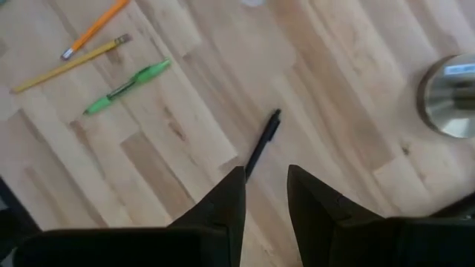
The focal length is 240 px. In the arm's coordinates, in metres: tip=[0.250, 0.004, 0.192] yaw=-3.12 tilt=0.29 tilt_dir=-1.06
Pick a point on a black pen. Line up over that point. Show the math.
Black pen: pixel (274, 122)
Spot straight below the gripper: (273, 132)
Gap right in the image ≈ 0.002 m
Gap up in the image ≈ 0.013 m
Image right, in the arm's axes = (cos(yaw), sin(yaw)) = (cos(-3.12), sin(-3.12)) = (-1.000, -0.022)
Image up, in the arm's axes = (-sin(yaw), cos(yaw)) = (0.022, -1.000)
Move = gap right × image right + gap up × image up = 0.002 × (-1.000, -0.022) + 0.013 × (0.022, -1.000) = (-0.002, -0.013) m
Goal = tip + move = (0.250, 0.004) + (-0.002, -0.013) = (0.248, -0.009) m
Length of the move = √((-0.002)² + (-0.013)²) = 0.013 m
Lined up before the move (within 0.02 m)? 0.013 < 0.02, so yes
